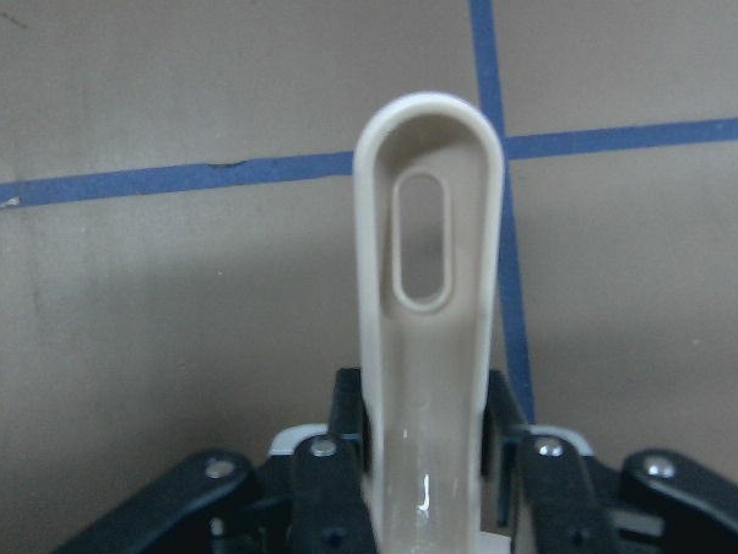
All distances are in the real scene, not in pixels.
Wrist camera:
**Question:** Kindly provide the distance between point (x=213, y=368) and point (x=395, y=422).
**Answer:** 9.8 cm

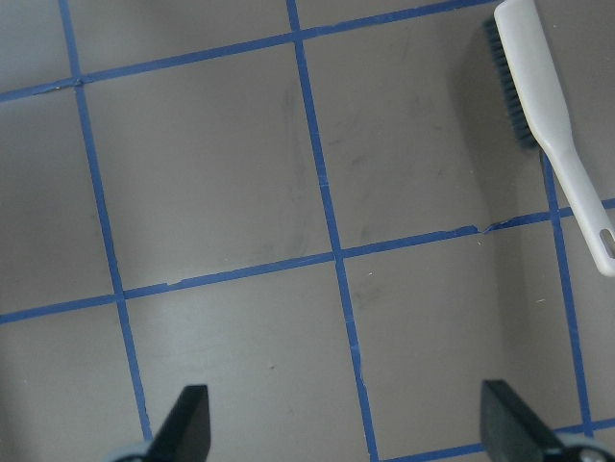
**Question:** Kindly provide the distance between point (x=404, y=49) and point (x=496, y=236).
**Answer:** 22.4 cm

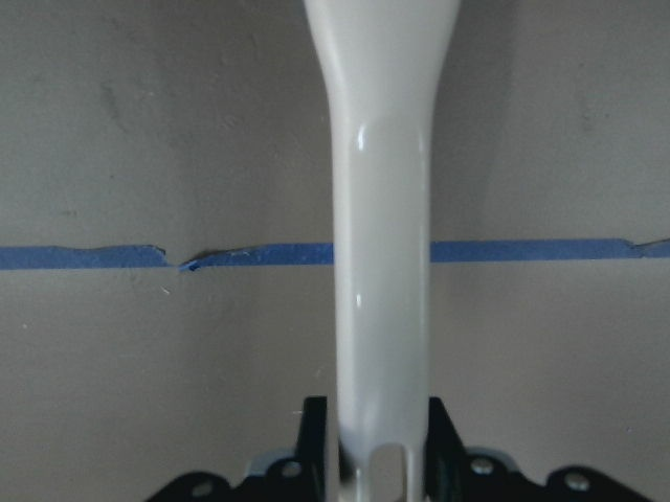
**Question:** Kindly provide the distance between point (x=606, y=88) and point (x=244, y=286).
**Answer:** 15.4 cm

